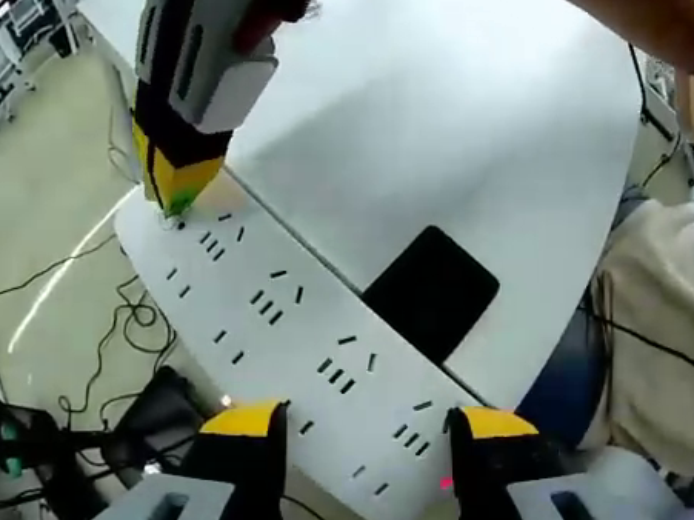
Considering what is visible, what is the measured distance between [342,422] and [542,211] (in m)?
0.163

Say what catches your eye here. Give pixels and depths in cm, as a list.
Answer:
- bench (465,90): 20.7 cm
- power strip (288,313): 13.6 cm

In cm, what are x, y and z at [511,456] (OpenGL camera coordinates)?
(4.4, -5.4, -6.8)

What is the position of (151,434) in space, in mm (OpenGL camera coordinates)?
(-562, -492, -697)

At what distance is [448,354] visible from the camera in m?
0.142

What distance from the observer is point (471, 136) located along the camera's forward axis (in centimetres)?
18.9

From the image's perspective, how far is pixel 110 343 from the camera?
85.2cm

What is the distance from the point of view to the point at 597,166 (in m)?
0.188

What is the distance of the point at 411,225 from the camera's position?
0.165 metres

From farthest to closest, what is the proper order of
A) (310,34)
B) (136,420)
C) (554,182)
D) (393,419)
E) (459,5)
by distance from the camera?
1. (136,420)
2. (459,5)
3. (310,34)
4. (554,182)
5. (393,419)

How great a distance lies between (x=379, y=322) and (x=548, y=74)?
286 mm

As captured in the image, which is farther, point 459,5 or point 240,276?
point 459,5

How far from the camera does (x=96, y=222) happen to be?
3.322 ft

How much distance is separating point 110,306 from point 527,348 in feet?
3.909

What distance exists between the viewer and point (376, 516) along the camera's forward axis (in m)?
0.107

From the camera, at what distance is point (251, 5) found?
65mm

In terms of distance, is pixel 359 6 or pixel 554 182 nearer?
pixel 554 182

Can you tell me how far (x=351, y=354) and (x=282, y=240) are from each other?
0.196 ft
